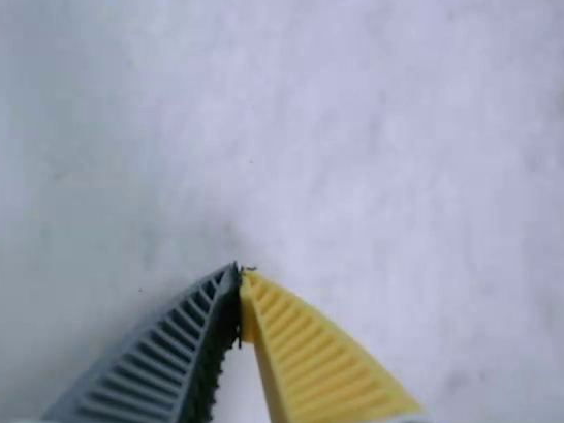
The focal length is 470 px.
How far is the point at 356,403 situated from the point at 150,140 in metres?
0.098

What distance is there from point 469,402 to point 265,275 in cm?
6.7

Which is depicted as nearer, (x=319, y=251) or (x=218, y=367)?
(x=218, y=367)

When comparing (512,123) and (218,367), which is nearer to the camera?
(218,367)

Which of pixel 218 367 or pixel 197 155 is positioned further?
pixel 197 155

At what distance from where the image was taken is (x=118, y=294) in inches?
5.46

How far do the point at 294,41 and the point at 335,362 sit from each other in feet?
0.322

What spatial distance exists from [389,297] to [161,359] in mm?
70

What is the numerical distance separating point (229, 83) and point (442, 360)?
103 millimetres

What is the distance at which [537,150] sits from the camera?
13.9 cm

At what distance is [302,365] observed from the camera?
9.4cm

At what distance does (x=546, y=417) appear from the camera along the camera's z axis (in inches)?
5.19

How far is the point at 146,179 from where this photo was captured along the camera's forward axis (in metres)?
0.142

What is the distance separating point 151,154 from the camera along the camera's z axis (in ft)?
0.470

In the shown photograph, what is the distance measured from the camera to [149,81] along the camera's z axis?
0.479 ft

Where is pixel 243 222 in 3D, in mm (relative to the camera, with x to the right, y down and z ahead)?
(-12, 3, 140)

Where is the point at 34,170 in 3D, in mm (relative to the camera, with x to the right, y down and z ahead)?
(-77, -13, 144)

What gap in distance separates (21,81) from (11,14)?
23mm

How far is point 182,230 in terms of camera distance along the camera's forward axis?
5.52 inches

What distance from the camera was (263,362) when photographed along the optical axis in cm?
10.1

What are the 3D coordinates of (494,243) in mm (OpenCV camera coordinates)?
(62, 9, 137)
